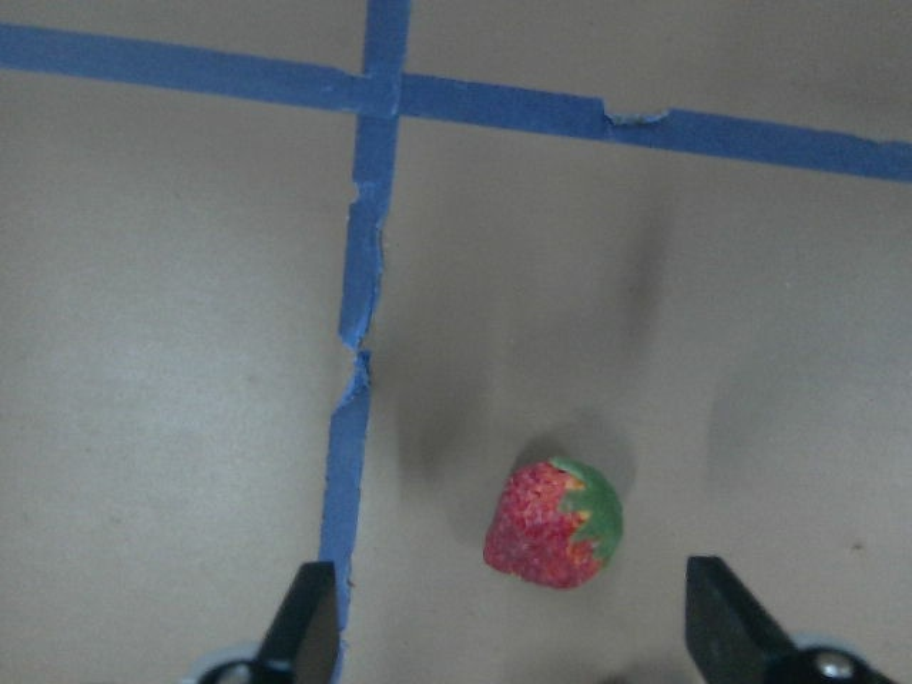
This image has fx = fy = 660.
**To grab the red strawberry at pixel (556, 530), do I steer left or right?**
right

